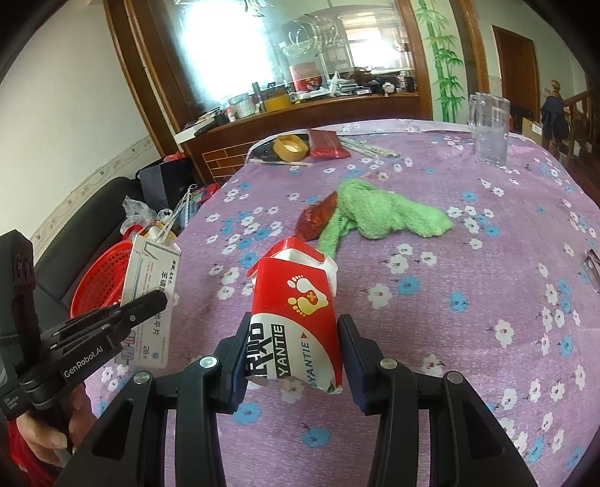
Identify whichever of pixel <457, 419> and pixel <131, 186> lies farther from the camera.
pixel <131, 186>
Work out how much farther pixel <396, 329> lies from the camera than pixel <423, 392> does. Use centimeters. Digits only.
11.1
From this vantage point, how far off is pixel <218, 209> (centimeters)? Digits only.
40.6
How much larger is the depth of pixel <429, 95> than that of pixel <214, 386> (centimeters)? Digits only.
48.8
